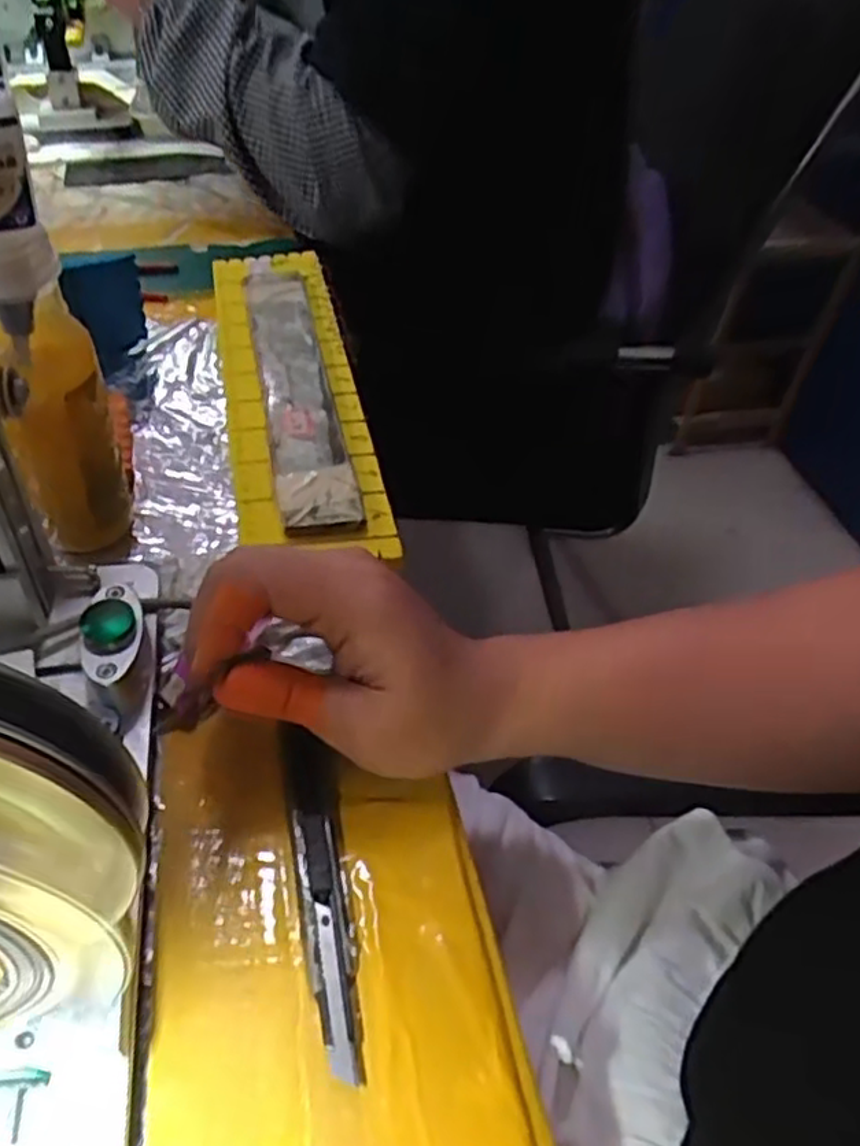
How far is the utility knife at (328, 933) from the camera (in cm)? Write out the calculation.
Edges: (316, 819), (347, 1086)
Real span parallel to the image plane: about 9.9 cm
Span in pixels = sqrt((347 - 316)^2 + (1086 - 819)^2) = 269 px
Focal length: about 840 px
Distance = focal length * real span / span in pixels = 840 * 9.9 / 269 = 30.9 cm
